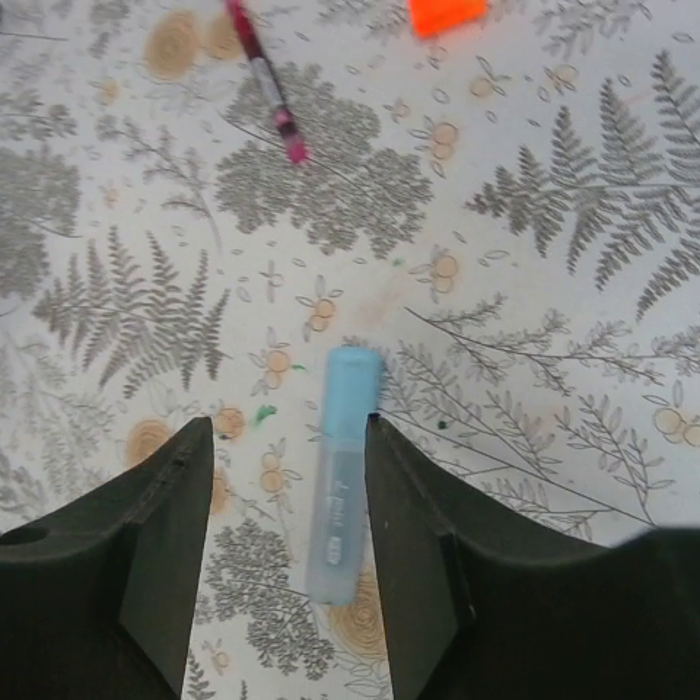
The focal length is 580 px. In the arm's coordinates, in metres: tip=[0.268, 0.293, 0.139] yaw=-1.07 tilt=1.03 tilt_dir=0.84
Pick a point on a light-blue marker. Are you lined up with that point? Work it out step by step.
Light-blue marker: at (355, 368)
Where the gripper would land if it went straight down: (424, 416)
Offset right in the image ~ -0.028 m
Offset up in the image ~ 0.022 m
Image right, in the arm's axes = (cos(yaw), sin(yaw)) = (cos(-1.07), sin(-1.07)) = (0.480, -0.877)
Image up, in the arm's axes = (-sin(yaw), cos(yaw)) = (0.877, 0.480)
Move = offset right * image right + offset up * image up = -0.028 * (0.480, -0.877) + 0.022 * (0.877, 0.480) = (0.006, 0.035) m
Target = tip + move = (0.268, 0.293) + (0.006, 0.035) = (0.274, 0.328) m
Length of the move = sqrt(0.006**2 + 0.035**2) = 0.036 m
Lined up (within 0.02 m)? 0.036 >= 0.02, so no
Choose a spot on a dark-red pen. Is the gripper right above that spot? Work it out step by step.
Dark-red pen: at (260, 66)
Where the gripper would land if it went straight down: (424, 416)
Offset right in the image ~ -0.078 m
Offset up in the image ~ 0.177 m
Image right, in the arm's axes = (cos(yaw), sin(yaw)) = (cos(-1.07), sin(-1.07)) = (0.480, -0.877)
Image up, in the arm's axes = (-sin(yaw), cos(yaw)) = (0.877, 0.480)
Move = offset right * image right + offset up * image up = -0.078 * (0.480, -0.877) + 0.177 * (0.877, 0.480) = (0.118, 0.153) m
Target = tip + move = (0.268, 0.293) + (0.118, 0.153) = (0.386, 0.446) m
Length of the move = sqrt(0.118**2 + 0.153**2) = 0.193 m
Lined up (within 0.02 m)? 0.193 >= 0.02, so no
